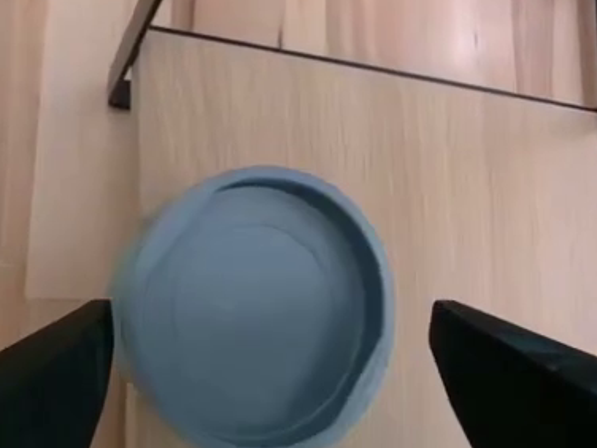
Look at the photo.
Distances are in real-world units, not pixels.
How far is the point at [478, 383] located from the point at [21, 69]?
6.5 inches
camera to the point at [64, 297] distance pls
6.4 inches
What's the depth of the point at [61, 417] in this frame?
3.0 inches
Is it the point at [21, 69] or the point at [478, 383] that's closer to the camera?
the point at [478, 383]
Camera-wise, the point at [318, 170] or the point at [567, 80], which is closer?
the point at [318, 170]
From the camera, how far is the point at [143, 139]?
5.3 inches
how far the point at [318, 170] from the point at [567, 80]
8.1 inches
